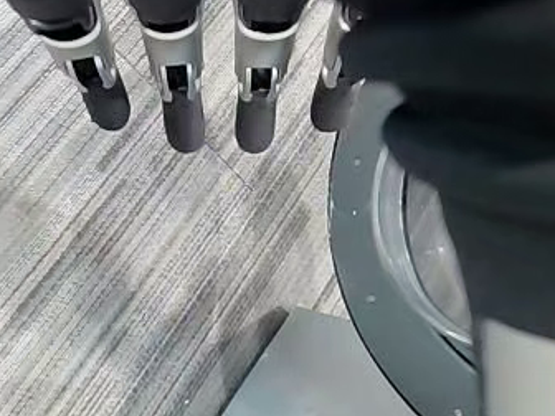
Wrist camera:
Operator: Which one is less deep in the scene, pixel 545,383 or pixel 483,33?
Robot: pixel 483,33
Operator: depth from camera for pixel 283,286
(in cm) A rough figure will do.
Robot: 71
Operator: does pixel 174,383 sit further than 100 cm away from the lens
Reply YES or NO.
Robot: NO
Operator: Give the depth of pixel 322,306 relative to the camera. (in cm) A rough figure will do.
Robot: 76
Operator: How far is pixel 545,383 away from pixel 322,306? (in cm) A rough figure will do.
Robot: 69
